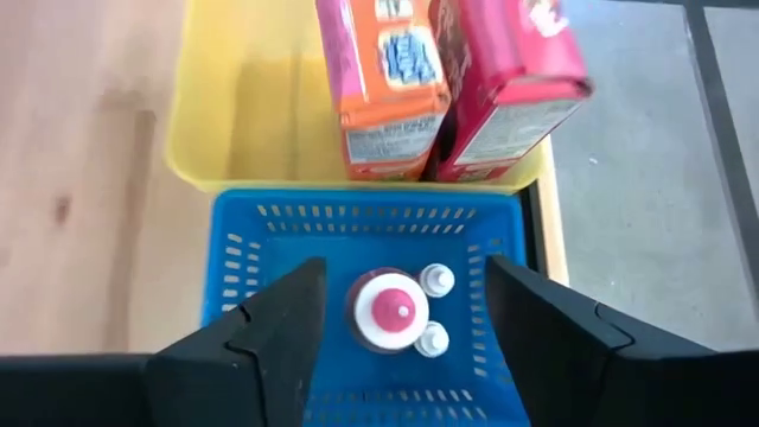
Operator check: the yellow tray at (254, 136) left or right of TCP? Left.
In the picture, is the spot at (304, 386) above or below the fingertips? Below.
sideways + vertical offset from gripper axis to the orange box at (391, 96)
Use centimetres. Left by 0.6cm and up by 4.6cm.
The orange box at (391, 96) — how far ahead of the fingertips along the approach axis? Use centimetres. Approximately 4.3cm.
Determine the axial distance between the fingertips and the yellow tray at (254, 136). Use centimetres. Approximately 16.2cm.
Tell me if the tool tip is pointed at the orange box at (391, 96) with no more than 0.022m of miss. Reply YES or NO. NO.
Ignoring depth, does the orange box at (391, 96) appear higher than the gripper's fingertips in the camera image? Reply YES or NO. YES.
